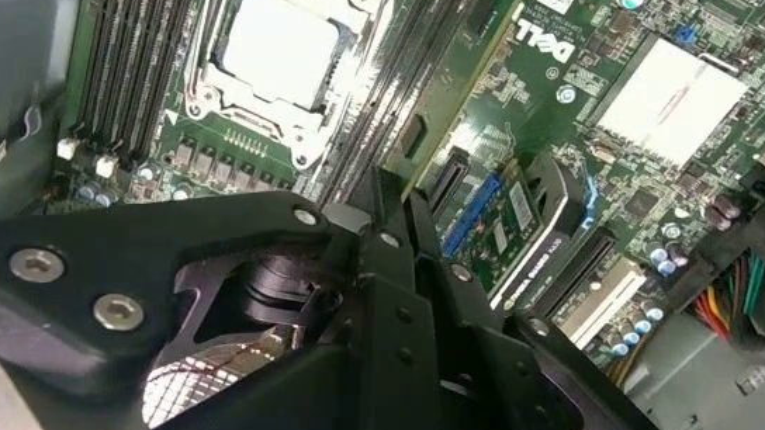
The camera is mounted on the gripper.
the silver CPU width (mm):
44
the silver CPU distance from lens (mm):
239
